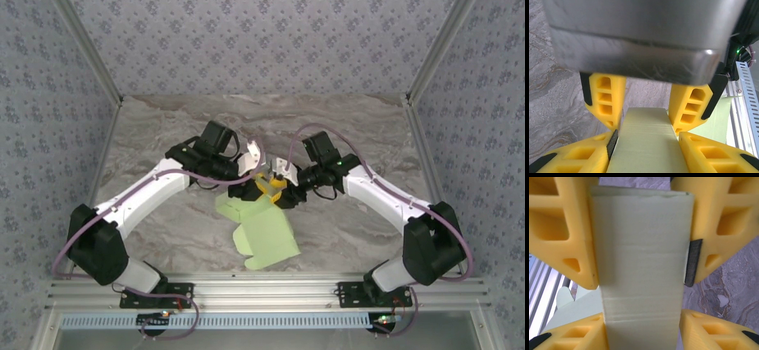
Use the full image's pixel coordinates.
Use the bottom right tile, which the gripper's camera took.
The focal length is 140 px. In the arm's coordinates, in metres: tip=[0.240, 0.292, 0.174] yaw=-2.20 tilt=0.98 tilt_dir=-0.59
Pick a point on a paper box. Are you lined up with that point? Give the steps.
Paper box: at (642, 249)
Where the gripper would land if lowered vertically: (646, 316)
Offset right in the picture ≈ 0.002 m
Offset up in the picture ≈ 0.016 m
Picture right, in the arm's axes = (cos(yaw), sin(yaw)) = (cos(-2.20), sin(-2.20)) = (-0.589, -0.808)
Picture up, in the arm's axes = (-sin(yaw), cos(yaw)) = (0.808, -0.589)
Move = offset right × picture right + offset up × picture up = 0.002 × (-0.589, -0.808) + 0.016 × (0.808, -0.589) = (0.012, -0.011) m
Goal = tip + move = (0.240, 0.292) + (0.012, -0.011) = (0.252, 0.281) m
Distance to move = √(0.012² + (-0.011)²) = 0.016 m
Lined up (within 0.02 m)? 0.016 < 0.02, so yes
